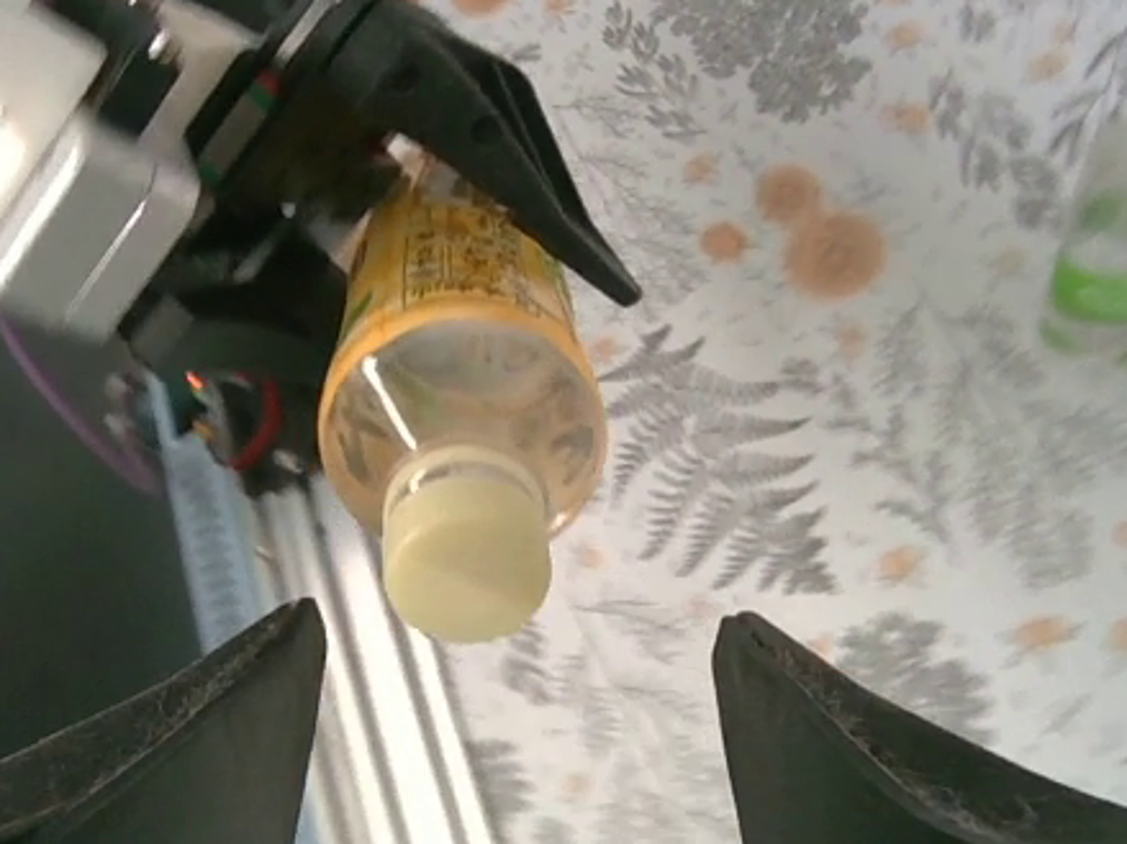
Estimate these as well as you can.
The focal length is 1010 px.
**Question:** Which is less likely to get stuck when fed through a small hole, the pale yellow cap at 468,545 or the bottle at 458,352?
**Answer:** the pale yellow cap

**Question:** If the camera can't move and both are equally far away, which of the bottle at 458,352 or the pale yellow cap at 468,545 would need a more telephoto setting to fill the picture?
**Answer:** the pale yellow cap

